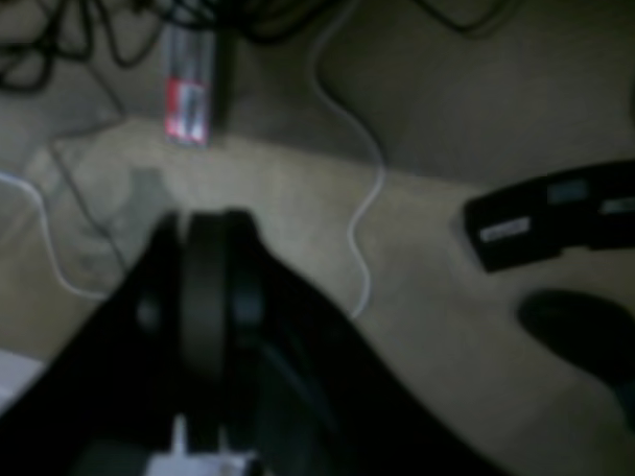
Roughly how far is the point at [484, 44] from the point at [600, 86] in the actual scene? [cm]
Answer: I get 8.6 centimeters.
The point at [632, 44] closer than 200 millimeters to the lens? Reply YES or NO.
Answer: NO
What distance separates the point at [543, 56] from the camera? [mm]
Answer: It's roughly 442 millimeters from the lens.
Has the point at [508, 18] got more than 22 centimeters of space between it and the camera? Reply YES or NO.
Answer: YES
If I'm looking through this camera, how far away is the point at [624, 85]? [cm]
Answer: 45.0 centimeters, roughly.
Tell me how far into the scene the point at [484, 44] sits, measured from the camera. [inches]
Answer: Estimated at 17.3 inches.
